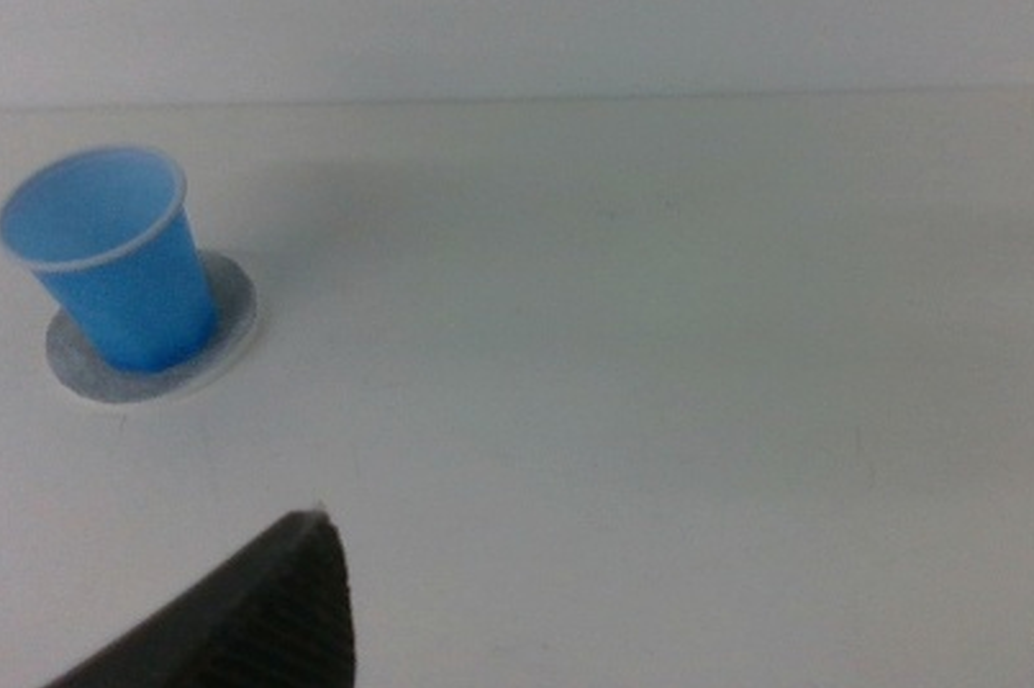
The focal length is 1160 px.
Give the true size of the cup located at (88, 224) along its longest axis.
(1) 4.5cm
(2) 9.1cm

2

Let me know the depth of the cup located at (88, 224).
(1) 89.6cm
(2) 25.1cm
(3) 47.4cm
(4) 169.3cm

3

